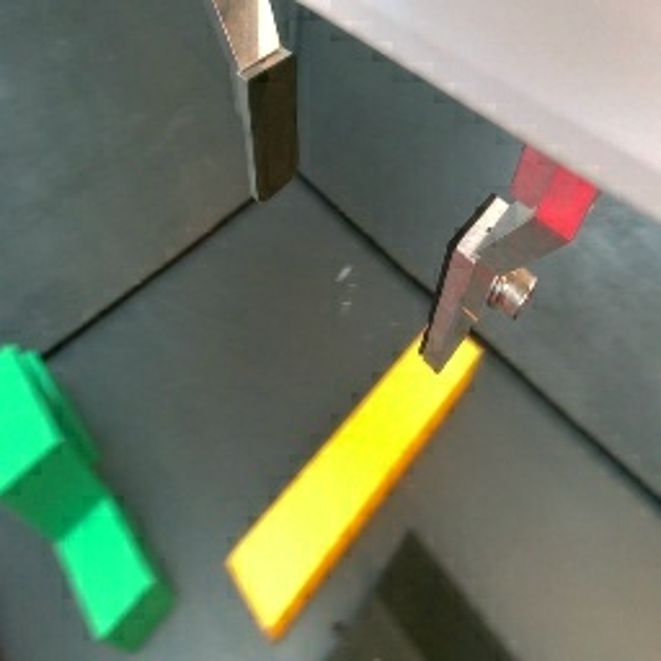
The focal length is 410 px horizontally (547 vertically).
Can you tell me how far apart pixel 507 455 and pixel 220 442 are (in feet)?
0.696

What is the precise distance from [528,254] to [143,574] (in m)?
0.219

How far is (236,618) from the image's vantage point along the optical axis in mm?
247

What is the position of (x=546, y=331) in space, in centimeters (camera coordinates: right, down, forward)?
(17.5, -0.1, 31.4)

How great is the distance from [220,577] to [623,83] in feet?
0.887

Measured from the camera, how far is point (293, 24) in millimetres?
417

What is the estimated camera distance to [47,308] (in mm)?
325

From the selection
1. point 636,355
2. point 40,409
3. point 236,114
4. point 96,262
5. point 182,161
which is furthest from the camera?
point 236,114

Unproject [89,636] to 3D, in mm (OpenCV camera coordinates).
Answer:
(-141, 137, 241)

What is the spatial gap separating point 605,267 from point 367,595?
0.244m

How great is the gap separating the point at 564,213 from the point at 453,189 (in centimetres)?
27.4

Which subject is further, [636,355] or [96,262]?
[96,262]

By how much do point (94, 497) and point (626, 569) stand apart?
0.333m

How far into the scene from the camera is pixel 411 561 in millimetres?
233

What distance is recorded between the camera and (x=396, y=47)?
72 millimetres

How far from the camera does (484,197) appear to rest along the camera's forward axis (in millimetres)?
336

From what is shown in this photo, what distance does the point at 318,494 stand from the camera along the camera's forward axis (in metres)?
0.245

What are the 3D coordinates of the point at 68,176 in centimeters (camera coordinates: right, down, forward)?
(-20.8, -9.6, 32.8)

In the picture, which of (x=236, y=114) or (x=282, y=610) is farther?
(x=236, y=114)

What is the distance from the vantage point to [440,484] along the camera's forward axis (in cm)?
28.7

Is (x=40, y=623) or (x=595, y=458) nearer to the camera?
(x=40, y=623)

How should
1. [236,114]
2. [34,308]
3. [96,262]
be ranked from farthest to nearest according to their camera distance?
[236,114] > [96,262] > [34,308]

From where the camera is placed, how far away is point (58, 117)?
1.056 ft
